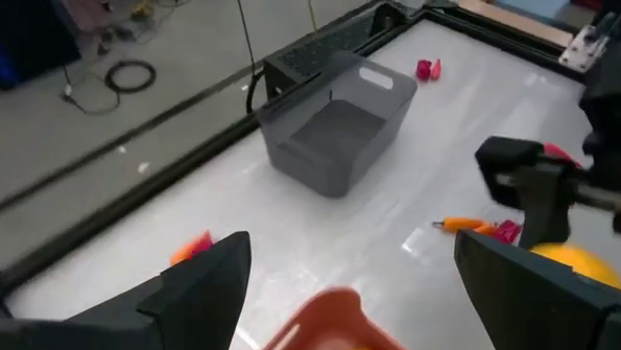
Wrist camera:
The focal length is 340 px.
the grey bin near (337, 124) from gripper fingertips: 424 millimetres
